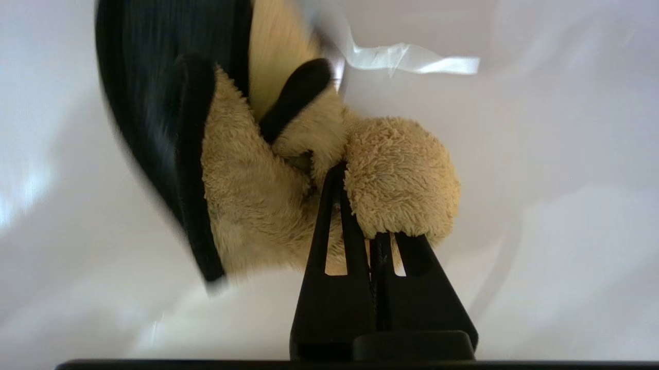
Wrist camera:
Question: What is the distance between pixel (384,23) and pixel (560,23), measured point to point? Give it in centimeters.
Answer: 9.2

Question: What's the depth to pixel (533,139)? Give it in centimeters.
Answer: 19.1

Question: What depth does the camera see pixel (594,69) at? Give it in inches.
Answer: 7.0

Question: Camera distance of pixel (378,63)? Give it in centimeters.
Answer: 18.4

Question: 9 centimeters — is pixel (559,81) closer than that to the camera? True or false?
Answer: False.

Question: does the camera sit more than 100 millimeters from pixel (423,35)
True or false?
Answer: True.

